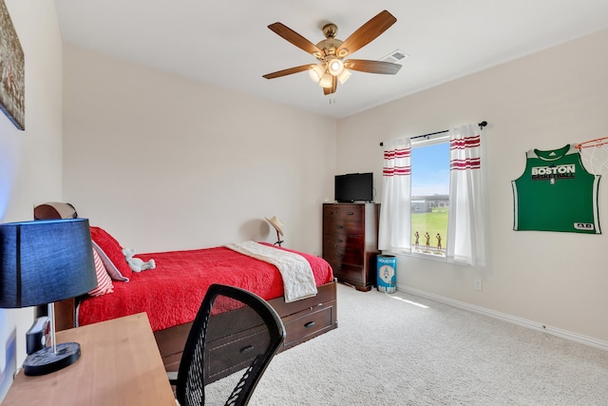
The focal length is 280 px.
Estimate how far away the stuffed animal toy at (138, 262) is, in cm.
230.6
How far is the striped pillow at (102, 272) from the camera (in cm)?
170.0
